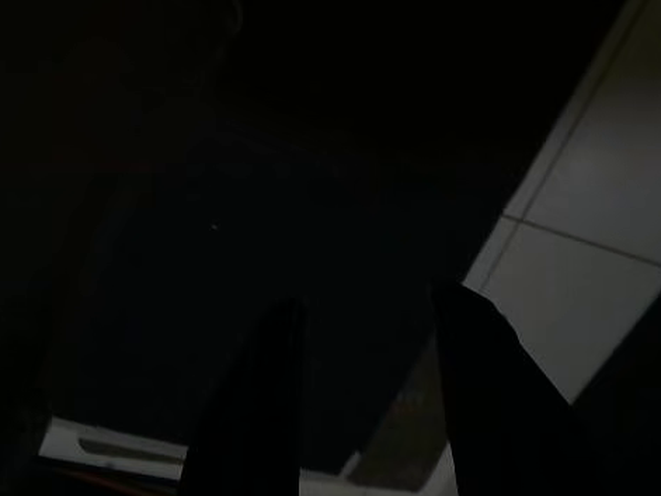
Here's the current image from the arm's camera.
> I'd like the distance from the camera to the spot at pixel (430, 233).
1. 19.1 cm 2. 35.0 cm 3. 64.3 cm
3.
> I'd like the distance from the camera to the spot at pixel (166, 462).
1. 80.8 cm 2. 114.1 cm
1.
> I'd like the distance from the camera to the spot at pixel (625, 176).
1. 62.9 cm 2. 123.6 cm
1.
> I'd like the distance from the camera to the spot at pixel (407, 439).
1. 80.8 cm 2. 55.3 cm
1.
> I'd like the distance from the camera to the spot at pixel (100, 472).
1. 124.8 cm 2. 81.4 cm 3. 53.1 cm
2.
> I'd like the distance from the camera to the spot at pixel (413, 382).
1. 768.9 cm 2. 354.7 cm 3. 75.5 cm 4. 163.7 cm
3.
